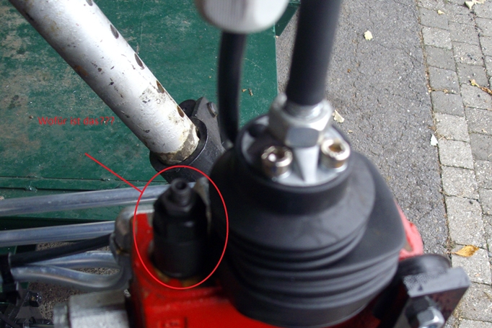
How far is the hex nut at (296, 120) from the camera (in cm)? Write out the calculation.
Edge pixels: (268, 120), (330, 120)
Actual size ≈ 2.5 cm
Size in pixels = 330 - 268 = 62 px
Focal length ≈ 600 px
Distance = focal length · actual size / size in pixels = 600 · 2.5 / 62 = 24.2 cm
